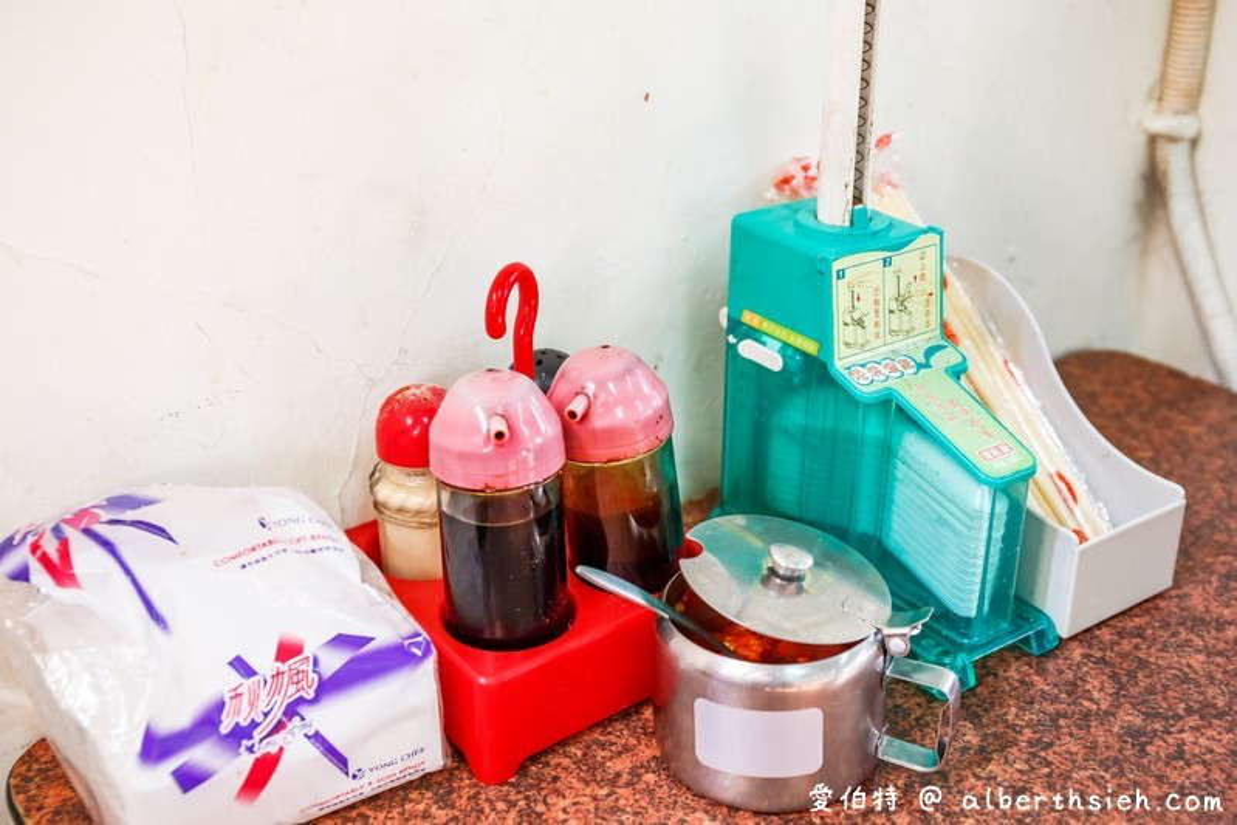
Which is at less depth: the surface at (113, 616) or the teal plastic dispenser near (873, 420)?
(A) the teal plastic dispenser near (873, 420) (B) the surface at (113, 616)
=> (B) the surface at (113, 616)
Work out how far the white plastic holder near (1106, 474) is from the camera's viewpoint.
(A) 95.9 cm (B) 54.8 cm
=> (A) 95.9 cm
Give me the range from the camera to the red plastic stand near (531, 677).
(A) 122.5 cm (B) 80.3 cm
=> (B) 80.3 cm
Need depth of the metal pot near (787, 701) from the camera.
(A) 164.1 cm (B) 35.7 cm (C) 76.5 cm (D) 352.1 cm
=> (C) 76.5 cm
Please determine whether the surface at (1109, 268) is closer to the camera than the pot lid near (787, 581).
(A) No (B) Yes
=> (A) No
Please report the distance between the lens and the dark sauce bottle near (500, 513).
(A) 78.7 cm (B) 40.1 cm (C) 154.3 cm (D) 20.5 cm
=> (A) 78.7 cm
